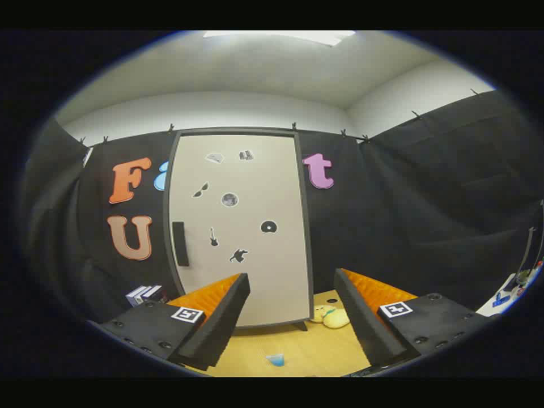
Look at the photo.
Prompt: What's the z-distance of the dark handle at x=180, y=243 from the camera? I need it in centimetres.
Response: 40.7 cm

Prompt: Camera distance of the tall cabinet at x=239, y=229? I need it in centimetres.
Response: 46.4 cm

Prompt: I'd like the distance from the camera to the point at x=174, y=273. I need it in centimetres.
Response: 40.8 cm

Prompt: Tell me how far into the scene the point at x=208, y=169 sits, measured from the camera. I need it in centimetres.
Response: 46.9 cm

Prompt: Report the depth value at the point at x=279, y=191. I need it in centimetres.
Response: 50.3 cm

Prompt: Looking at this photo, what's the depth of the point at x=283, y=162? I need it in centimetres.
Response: 51.9 cm

